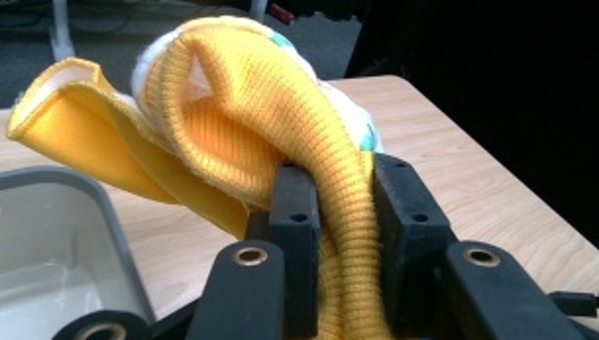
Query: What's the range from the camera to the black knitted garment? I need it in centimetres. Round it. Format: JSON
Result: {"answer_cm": null}
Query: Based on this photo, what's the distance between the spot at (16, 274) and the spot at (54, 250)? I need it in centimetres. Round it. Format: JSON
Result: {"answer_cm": 3}
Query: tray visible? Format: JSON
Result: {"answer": true}
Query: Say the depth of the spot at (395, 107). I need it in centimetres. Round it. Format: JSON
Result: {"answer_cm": 61}
